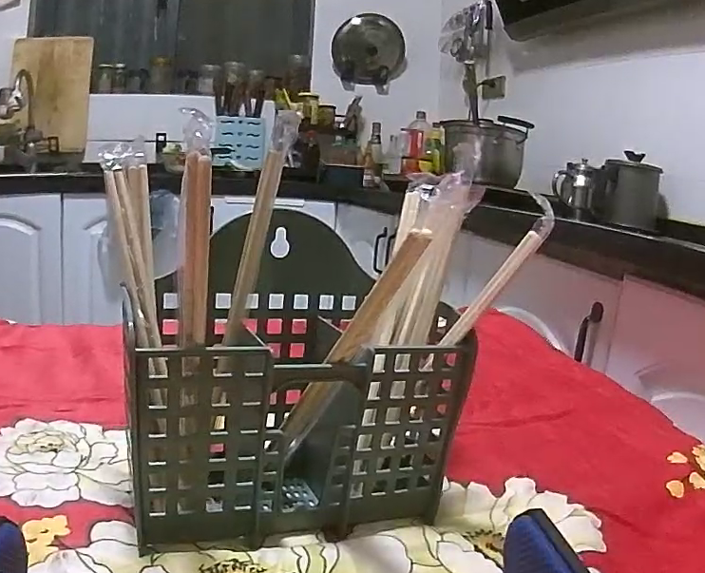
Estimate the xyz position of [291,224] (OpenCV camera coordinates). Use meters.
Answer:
(-0.034, -0.035, 0.326)

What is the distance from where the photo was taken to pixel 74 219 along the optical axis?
156.1 cm

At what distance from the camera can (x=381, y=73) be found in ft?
7.479

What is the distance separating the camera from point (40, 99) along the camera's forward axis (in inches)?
74.84

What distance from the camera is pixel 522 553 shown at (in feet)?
0.335

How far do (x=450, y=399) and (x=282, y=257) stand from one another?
0.121 meters

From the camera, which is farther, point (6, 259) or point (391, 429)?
point (6, 259)

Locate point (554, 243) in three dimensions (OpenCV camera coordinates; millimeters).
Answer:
(276, -63, 767)

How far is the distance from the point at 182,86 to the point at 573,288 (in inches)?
73.81

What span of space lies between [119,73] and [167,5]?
0.375m

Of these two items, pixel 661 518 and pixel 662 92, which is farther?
pixel 662 92

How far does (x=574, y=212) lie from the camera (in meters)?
1.302

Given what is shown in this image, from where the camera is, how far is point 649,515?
32.6cm

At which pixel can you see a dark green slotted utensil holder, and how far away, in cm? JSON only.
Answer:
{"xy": [296, 427], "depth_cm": 27.8}

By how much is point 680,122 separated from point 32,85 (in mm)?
2082

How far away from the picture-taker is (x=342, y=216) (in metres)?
1.741

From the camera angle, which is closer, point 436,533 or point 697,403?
point 436,533

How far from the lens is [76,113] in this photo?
197.0 cm
